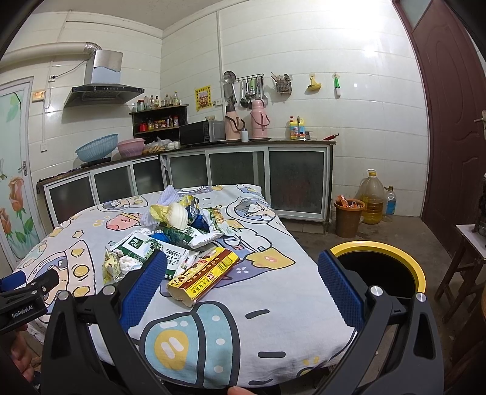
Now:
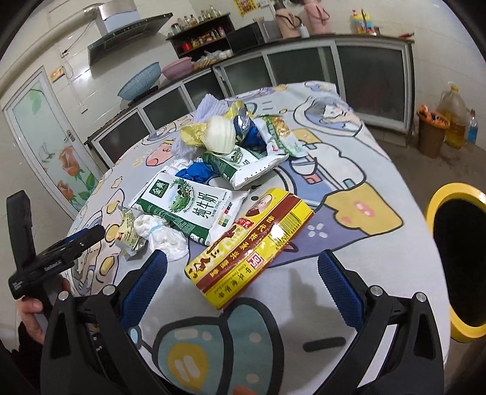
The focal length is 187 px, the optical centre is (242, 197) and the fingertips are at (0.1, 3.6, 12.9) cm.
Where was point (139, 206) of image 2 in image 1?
[120, 251]
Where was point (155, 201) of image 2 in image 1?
[133, 250]
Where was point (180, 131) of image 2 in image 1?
[143, 208]
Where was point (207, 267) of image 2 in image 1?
[184, 280]
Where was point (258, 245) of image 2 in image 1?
[212, 269]
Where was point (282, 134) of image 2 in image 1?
[219, 221]
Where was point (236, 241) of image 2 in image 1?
[198, 268]
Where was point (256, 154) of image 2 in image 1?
[202, 232]
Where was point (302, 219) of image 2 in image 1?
[234, 260]
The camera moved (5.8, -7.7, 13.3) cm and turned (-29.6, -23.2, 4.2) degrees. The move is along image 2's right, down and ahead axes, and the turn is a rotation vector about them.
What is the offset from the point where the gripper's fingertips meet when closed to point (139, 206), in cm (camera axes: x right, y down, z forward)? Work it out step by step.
Match in image 1: (120, 251)
Lens distortion: too large to triangulate
Estimated depth ~ 24.8 cm
Right of the camera ~ -15.4 cm
Down from the camera ~ 1.3 cm
From the fingertips = (right, down, depth) - fingertips = (-15.4, 1.3, 24.8) - (0.1, 3.6, 12.9) = (-15.5, -2.3, 11.9) cm
If I closed now, would that point be between the fingertips? no
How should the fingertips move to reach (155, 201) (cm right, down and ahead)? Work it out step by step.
Match in image 1: (133, 250)
Lens distortion: too large to triangulate
Estimated depth ~ 25.1 cm
Right of the camera ~ -12.7 cm
Down from the camera ~ 0.5 cm
From the fingertips = (right, down, depth) - fingertips = (-12.7, 0.5, 25.1) - (0.1, 3.6, 12.9) = (-12.8, -3.1, 12.2) cm
If I closed now, would that point be between the fingertips? no
